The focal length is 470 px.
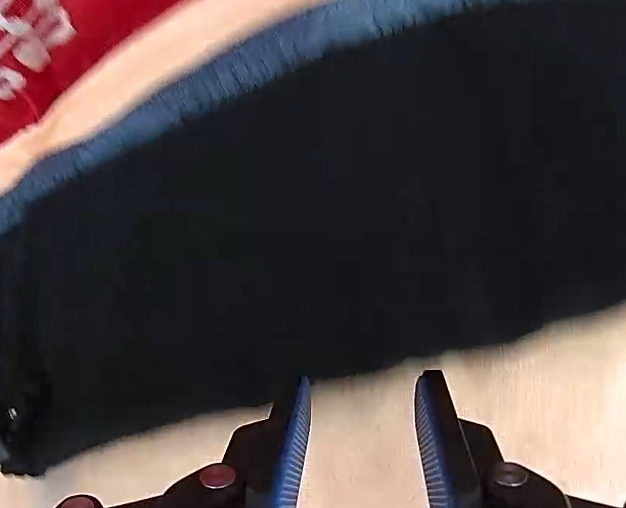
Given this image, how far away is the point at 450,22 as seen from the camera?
0.187 metres

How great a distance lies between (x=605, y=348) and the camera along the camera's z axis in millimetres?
136

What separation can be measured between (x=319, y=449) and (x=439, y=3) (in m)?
0.201

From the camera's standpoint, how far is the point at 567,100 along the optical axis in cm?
15.8

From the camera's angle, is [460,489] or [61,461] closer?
[460,489]

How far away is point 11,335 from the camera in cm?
30.0

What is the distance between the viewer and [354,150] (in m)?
0.189

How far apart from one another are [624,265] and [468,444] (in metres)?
0.100

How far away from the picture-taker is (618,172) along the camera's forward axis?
0.476 feet

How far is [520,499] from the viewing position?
0.066 metres

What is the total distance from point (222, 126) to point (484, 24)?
13.5 cm

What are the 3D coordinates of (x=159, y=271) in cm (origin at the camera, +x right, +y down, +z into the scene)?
(-7.6, 0.8, 22.4)

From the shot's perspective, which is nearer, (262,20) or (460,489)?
(460,489)

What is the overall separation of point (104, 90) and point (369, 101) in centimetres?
21.4

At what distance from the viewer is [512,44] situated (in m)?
0.172

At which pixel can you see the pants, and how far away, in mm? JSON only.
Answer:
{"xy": [449, 175], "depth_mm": 169}

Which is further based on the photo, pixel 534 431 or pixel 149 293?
pixel 149 293

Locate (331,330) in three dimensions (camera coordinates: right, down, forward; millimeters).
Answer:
(7, 29, 174)
